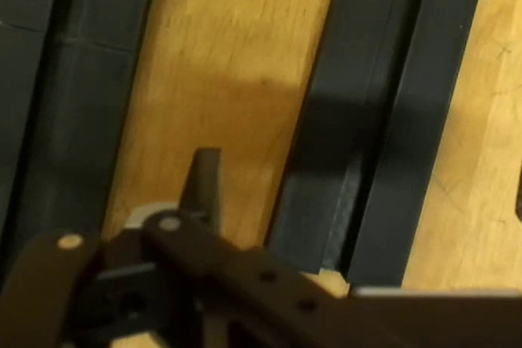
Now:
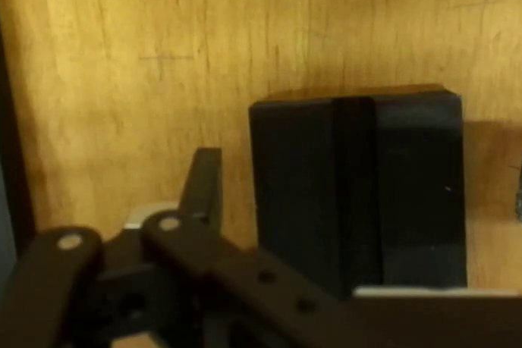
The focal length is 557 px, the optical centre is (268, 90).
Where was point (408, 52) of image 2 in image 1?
out of view
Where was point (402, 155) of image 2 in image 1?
out of view
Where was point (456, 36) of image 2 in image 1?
out of view
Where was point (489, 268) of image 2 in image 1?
[460, 105]
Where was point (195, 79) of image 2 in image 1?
out of view
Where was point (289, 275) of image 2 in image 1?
on the gripper
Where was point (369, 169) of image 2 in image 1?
[413, 2]
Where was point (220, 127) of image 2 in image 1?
out of view
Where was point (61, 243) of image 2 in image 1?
on the gripper
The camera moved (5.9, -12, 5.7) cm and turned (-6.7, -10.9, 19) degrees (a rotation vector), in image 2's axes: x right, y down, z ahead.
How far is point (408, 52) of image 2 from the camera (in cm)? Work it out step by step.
Match in image 1: out of view, so can't triangulate
Depth ≈ 17.9 cm
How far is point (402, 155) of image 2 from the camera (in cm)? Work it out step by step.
Match in image 1: out of view, so can't triangulate
Depth ≈ 16.7 cm
